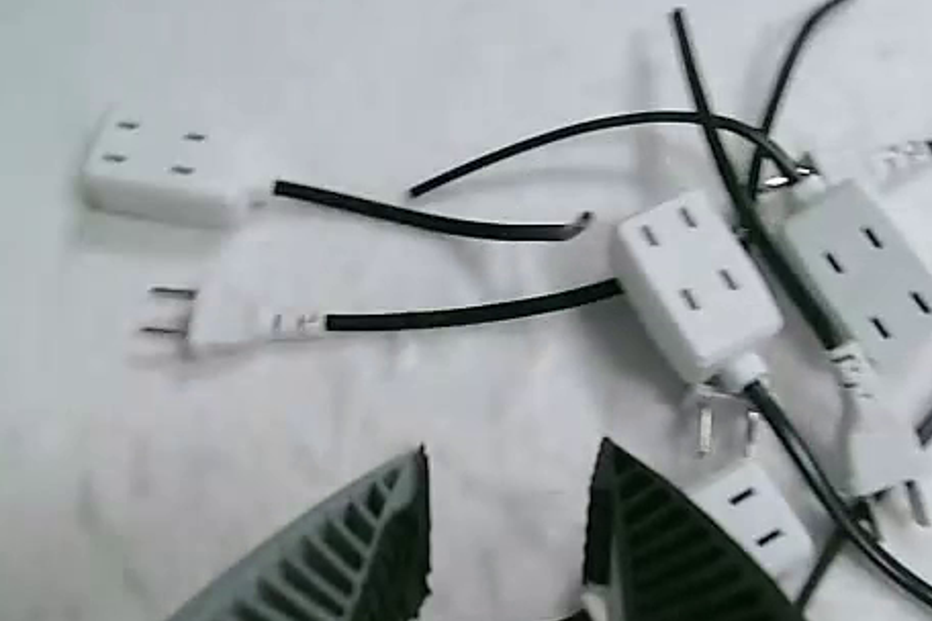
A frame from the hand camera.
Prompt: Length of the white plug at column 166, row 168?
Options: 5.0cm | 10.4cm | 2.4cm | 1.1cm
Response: 5.0cm

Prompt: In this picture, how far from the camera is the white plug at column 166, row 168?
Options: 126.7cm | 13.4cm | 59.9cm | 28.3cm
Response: 28.3cm

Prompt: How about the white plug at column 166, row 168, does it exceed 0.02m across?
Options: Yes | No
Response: Yes

